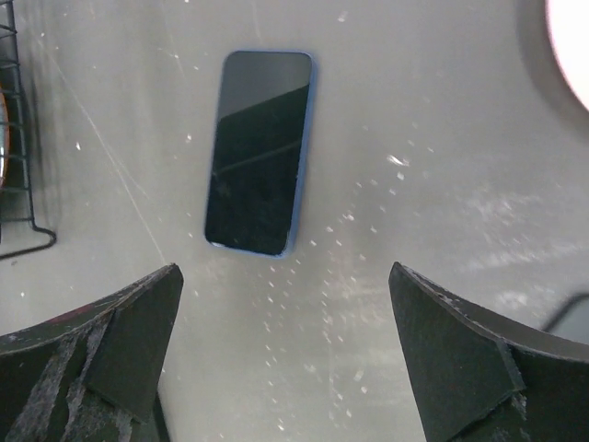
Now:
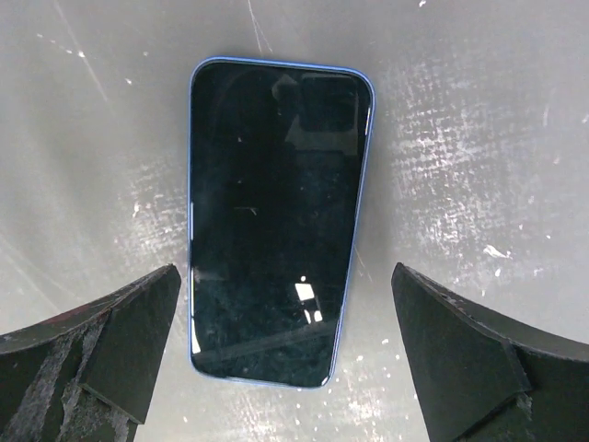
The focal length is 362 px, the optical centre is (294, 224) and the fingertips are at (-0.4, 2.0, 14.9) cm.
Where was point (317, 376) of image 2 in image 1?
[279, 246]
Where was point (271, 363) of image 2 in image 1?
[251, 236]
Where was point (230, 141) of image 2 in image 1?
[239, 99]
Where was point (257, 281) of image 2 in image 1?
[246, 177]
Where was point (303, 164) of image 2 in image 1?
[275, 106]
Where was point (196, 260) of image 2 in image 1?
[215, 165]
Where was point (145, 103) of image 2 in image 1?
[202, 79]
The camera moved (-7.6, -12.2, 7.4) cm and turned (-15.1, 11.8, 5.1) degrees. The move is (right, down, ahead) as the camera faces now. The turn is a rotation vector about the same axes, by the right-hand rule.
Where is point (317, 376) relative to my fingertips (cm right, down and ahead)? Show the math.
Match in image 1: (279, 246)
Lens distortion: small
Without the rotation = (279, 246) rotated by (15.1, -11.8, -5.1) degrees = (199, 153)
Shift in y = 153 - 376 = -223 px
Pixels from centre = 153 - 224 = -71 px
Depth = (focal length * move down - pixels from centre * move ahead) / shift = (362 * (-12.2) - (-71) * 7.4) / (-223) = (-4416.4 - (-525.4)) / (-223) = -3891 / (-223) = 17.4 cm
Right of the camera = (x - centre x) * depth / focal length = (317 - 294) * 17.4 / 362 = 1.1 cm
Down from the camera = (y - centre y) * depth / focal length = (376 - 224) * 17.4 / 362 = 7.3 cm
Offset = (right, down, depth) - fingertips = (1.1, 7.3, 17.4) - (-0.4, 2.0, 14.9) = (1.5, 5.3, 2.5) cm
Between the fingers? no
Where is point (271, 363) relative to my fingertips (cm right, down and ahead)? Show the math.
Match in image 1: (251, 236)
Lens distortion: small
Without the rotation = (251, 236) rotated by (15.1, -11.8, -5.1) degrees = (167, 145)
Shift in y = 145 - 363 = -218 px
Pixels from centre = 145 - 224 = -79 px
Depth = (focal length * move down - pixels from centre * move ahead) / shift = (362 * (-12.2) - (-79) * 7.4) / (-218) = (-4416.4 - (-584.6)) / (-218) = -3831.8 / (-218) = 17.6 cm
Right of the camera = (x - centre x) * depth / focal length = (271 - 294) * 17.6 / 362 = -1.1 cm
Down from the camera = (y - centre y) * depth / focal length = (363 - 224) * 17.6 / 362 = 6.8 cm
Offset = (right, down, depth) - fingertips = (-1.1, 6.8, 17.6) - (-0.4, 2.0, 14.9) = (-0.7, 4.8, 2.7) cm
Between the fingers? no
